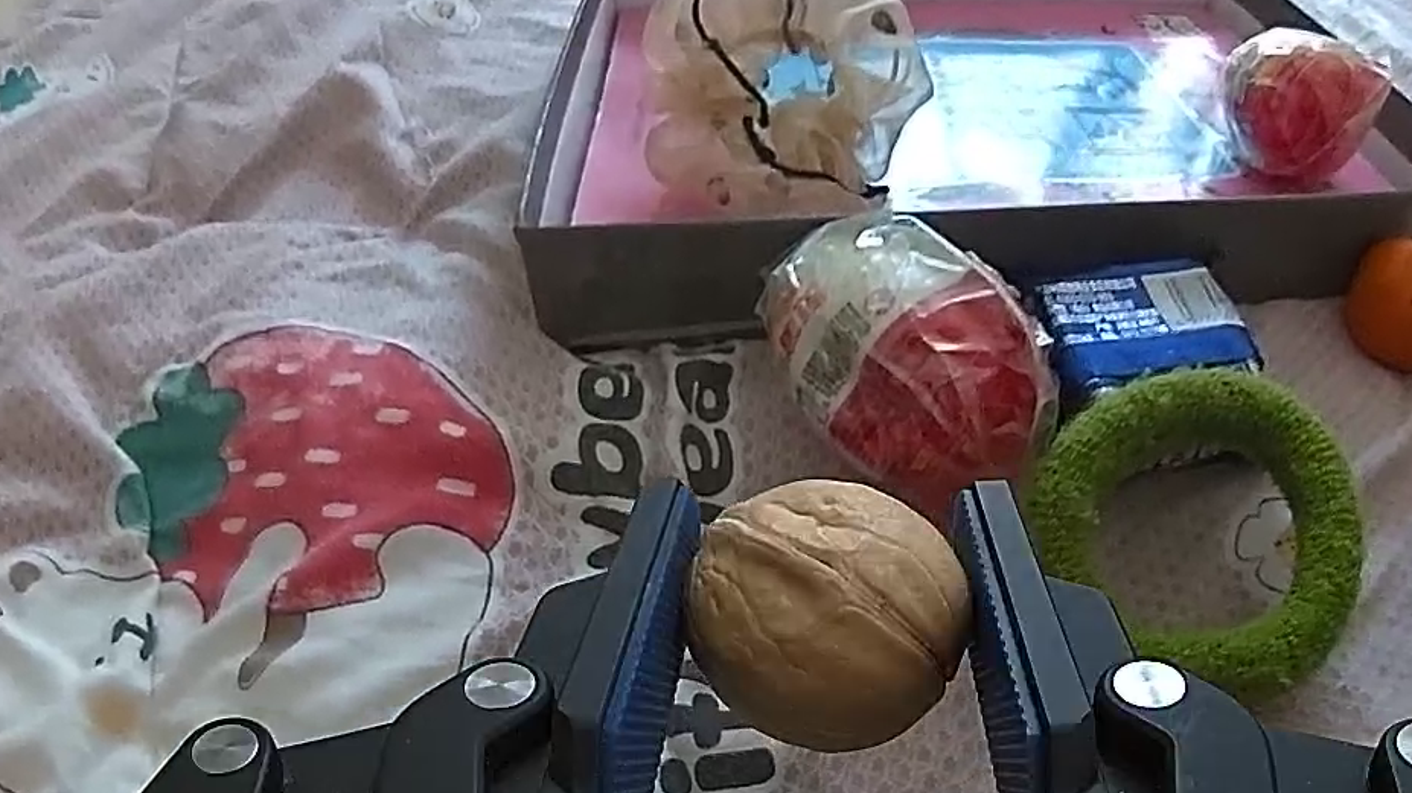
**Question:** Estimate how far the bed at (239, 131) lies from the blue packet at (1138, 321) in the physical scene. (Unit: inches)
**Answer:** 12.8 inches

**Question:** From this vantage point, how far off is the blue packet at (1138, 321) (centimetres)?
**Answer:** 22.1 centimetres

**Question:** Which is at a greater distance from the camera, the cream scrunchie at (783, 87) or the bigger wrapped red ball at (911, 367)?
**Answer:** the cream scrunchie

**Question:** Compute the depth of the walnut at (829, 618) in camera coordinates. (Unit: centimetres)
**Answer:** 9.4 centimetres

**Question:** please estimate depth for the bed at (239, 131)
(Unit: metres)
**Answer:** 0.312 metres

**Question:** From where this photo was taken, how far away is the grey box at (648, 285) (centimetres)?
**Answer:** 23.5 centimetres

